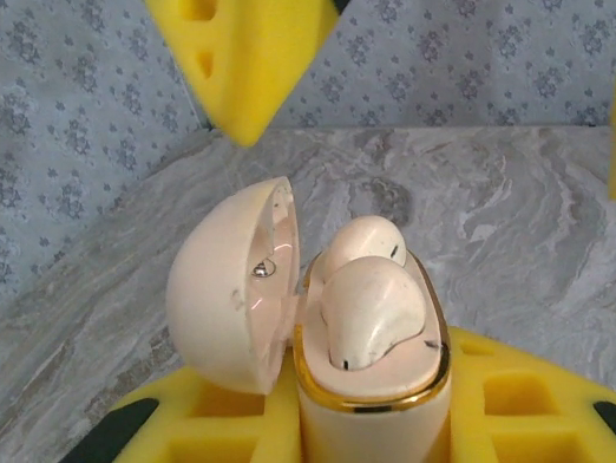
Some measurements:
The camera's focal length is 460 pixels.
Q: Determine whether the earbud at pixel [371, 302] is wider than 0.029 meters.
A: nope
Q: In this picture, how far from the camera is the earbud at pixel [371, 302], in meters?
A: 0.062
